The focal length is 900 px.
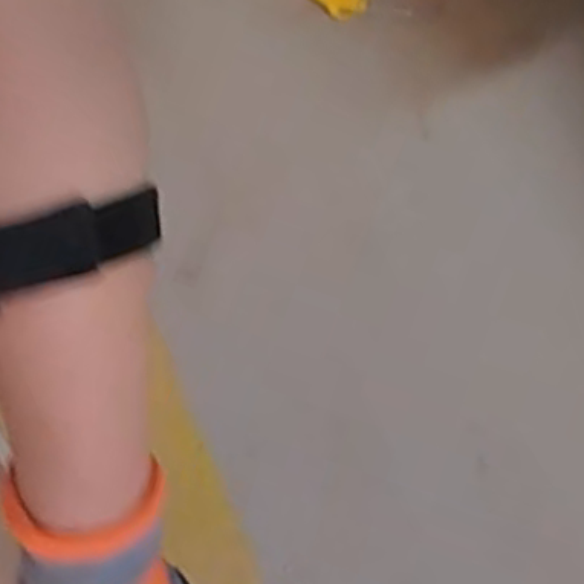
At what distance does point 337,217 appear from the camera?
1.309m

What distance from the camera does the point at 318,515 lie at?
1.207m

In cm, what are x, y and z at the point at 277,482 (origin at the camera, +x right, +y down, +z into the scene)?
(-2.2, 25.7, 122.7)

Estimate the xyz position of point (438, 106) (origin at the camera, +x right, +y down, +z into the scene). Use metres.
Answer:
(0.204, -0.264, 1.302)

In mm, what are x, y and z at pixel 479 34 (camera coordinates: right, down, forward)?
(260, -362, 1292)

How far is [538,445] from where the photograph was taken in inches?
48.87

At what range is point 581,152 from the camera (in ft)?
4.318

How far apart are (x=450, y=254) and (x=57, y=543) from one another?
3.529 ft

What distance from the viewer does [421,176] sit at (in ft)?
4.290

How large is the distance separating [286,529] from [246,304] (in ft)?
1.035

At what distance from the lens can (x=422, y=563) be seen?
3.849ft

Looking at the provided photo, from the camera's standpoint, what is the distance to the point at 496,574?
1.160 m

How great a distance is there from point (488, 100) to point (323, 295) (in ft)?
1.180

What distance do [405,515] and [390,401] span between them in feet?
0.514

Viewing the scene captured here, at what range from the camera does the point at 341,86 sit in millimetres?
1303

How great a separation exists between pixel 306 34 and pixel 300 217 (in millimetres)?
262

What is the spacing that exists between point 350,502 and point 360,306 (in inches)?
10.73

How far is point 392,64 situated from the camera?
50.90 inches
